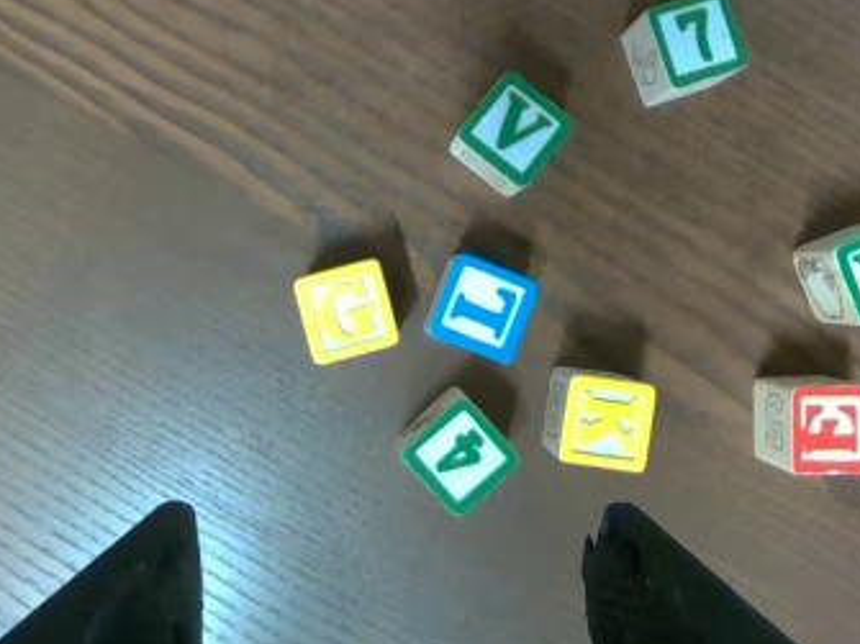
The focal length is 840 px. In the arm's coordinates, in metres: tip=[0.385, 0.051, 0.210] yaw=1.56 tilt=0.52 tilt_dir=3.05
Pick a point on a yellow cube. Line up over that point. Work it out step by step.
Yellow cube: pixel (345, 309)
Spot straight below the gripper: (355, 382)
Offset right in the picture ≈ -0.005 m
Offset up in the picture ≈ 0.027 m
Picture right, in the arm's axes = (cos(yaw), sin(yaw)) = (cos(1.56), sin(1.56)) = (0.011, 1.000)
Picture up, in the arm's axes = (-sin(yaw), cos(yaw)) = (-1.000, 0.011)
Move = offset right * picture right + offset up * picture up = -0.005 * (0.011, 1.000) + 0.027 * (-1.000, 0.011) = (-0.027, -0.005) m
New position = tip + move = (0.385, 0.051) + (-0.027, -0.005) = (0.358, 0.046) m
Length of the move = sqrt((-0.027)^2 + (-0.005)^2) = 0.027 m
Lined up before the move (within 0.02 m)? 0.027 >= 0.02, so no
